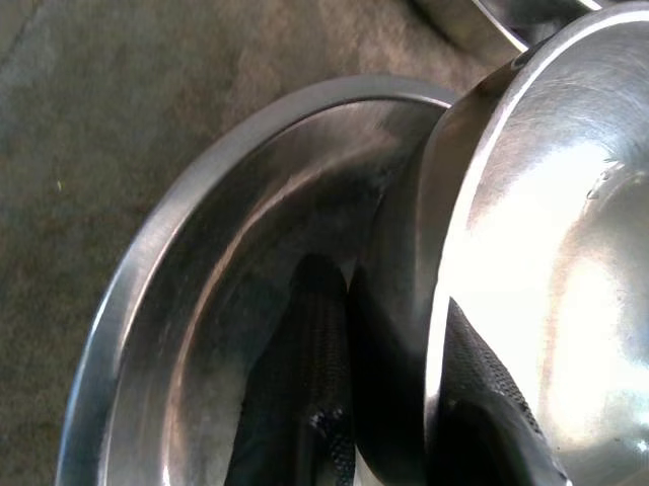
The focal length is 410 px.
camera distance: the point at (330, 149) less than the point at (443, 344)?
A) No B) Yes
A) No

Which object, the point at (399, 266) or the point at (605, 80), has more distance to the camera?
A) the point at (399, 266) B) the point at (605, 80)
B) the point at (605, 80)

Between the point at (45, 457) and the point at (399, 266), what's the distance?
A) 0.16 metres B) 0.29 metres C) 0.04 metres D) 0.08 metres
D) 0.08 metres

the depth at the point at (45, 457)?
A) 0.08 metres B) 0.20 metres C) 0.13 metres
A) 0.08 metres

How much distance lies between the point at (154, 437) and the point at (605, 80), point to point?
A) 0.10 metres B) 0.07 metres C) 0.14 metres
C) 0.14 metres

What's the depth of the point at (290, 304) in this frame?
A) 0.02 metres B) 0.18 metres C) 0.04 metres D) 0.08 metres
D) 0.08 metres

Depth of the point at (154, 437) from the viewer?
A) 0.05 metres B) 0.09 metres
B) 0.09 metres

